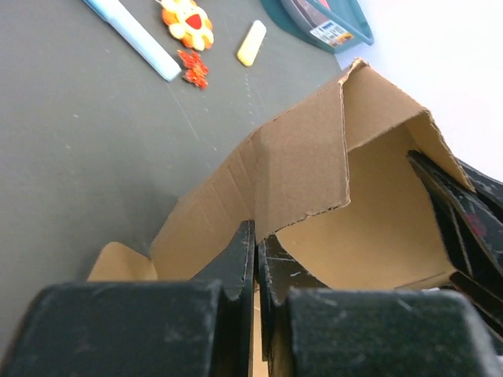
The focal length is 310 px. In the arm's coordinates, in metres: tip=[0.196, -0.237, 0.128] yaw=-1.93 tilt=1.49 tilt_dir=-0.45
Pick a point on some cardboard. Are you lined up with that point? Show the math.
Cardboard: at (324, 178)
Going straight down, the gripper lands at: (197, 255)
Gap right in the picture: about -0.018 m (as if seen from straight overhead; perspective puts the point's pixel right of the landing spot)
Gap up in the picture: about -0.004 m
Picture right, in the arm's axes = (cos(yaw), sin(yaw)) = (cos(-1.93), sin(-1.93)) = (-0.352, -0.936)
Picture up, in the arm's axes = (-sin(yaw), cos(yaw)) = (0.936, -0.352)
Move = gap right * picture right + gap up * picture up = -0.018 * (-0.352, -0.936) + (-0.004) * (0.936, -0.352) = (0.003, 0.018) m
Target = tip + move = (0.196, -0.237) + (0.003, 0.018) = (0.199, -0.219) m
Distance to move = sqrt(0.003^2 + 0.018^2) = 0.018 m
Lined up (within 0.02 m)? 0.018 < 0.02, so yes
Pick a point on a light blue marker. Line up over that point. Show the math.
Light blue marker: at (154, 58)
Going straight down, the gripper lands at: (197, 255)
Gap right in the picture: about -0.044 m
Gap up in the picture: about 0.199 m
Picture right, in the arm's axes = (cos(yaw), sin(yaw)) = (cos(-1.93), sin(-1.93)) = (-0.352, -0.936)
Picture up, in the arm's axes = (-sin(yaw), cos(yaw)) = (0.936, -0.352)
Move = gap right * picture right + gap up * picture up = -0.044 * (-0.352, -0.936) + 0.199 * (0.936, -0.352) = (0.202, -0.029) m
Target = tip + move = (0.196, -0.237) + (0.202, -0.029) = (0.398, -0.266) m
Distance to move = sqrt(0.202^2 + (-0.029)^2) = 0.204 m
Lined up already (within 0.02 m)? 0.204 >= 0.02, so no
